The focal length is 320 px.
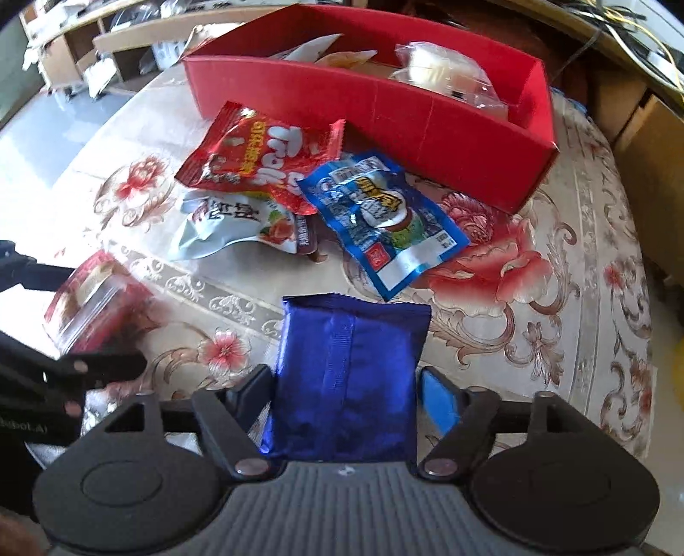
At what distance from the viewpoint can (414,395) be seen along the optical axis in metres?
0.127

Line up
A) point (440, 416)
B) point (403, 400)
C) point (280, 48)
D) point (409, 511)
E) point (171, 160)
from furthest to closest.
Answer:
1. point (280, 48)
2. point (171, 160)
3. point (403, 400)
4. point (440, 416)
5. point (409, 511)

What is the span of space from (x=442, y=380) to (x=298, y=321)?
0.065 metres

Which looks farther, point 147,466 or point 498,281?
point 498,281

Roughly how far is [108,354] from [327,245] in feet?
0.446

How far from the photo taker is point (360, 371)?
0.129 meters

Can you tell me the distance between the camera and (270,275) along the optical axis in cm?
18.1

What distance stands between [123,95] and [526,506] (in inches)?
38.97

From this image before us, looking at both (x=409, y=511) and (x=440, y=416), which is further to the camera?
(x=440, y=416)

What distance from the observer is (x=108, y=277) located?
0.150m

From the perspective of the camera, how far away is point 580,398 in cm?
14.7

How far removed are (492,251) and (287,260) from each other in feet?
0.423

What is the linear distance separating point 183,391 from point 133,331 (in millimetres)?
52

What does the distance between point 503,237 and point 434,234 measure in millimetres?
55

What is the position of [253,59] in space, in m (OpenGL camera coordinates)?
(-0.062, 0.154, -0.182)

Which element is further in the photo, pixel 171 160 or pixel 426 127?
pixel 171 160

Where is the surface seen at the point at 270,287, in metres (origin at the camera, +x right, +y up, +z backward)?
(-0.040, -0.005, -0.178)

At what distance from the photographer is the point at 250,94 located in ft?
0.686

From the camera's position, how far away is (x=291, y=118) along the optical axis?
21.7cm

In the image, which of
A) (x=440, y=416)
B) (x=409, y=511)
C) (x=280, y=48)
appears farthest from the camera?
(x=280, y=48)

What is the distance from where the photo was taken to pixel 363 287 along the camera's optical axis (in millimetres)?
179

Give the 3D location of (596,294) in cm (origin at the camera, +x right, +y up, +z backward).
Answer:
(18.3, -0.9, -17.7)

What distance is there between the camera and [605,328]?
166 millimetres
